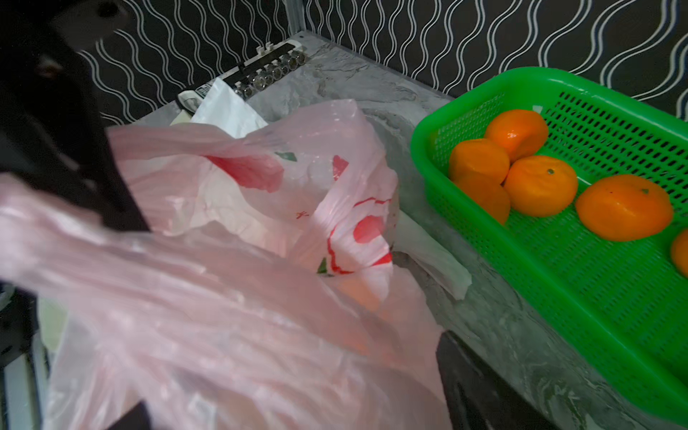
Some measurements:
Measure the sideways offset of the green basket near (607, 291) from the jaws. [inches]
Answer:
Just about 12.5 inches to the right.
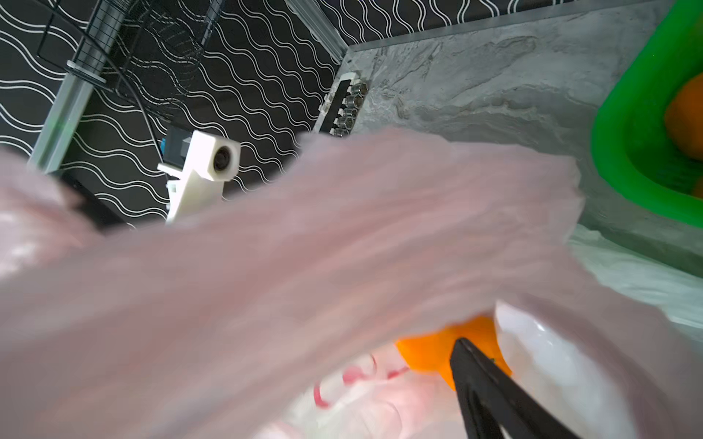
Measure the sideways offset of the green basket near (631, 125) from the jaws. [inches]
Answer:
Just about 9.5 inches to the right.
